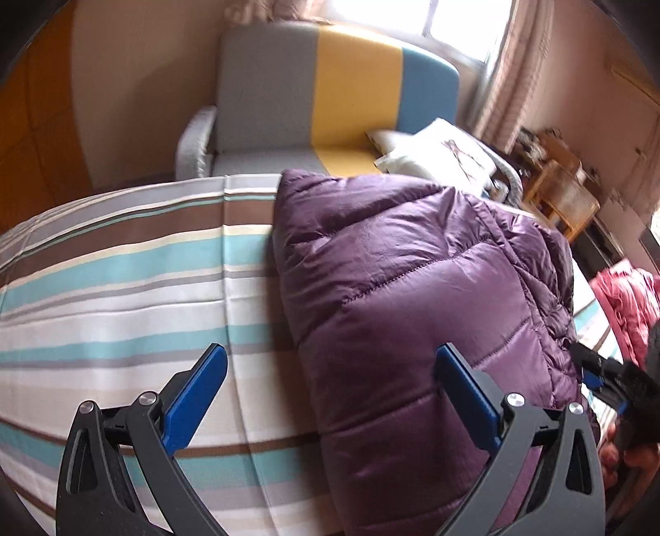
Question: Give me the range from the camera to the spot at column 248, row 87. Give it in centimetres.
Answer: 69.7

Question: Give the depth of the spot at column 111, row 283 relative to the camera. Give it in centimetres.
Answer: 18.7

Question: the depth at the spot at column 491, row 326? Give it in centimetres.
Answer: 12.7

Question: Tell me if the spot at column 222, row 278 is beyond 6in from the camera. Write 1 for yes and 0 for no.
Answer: 1

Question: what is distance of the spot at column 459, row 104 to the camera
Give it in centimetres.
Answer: 116.2

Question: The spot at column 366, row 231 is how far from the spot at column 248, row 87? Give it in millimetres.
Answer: 890

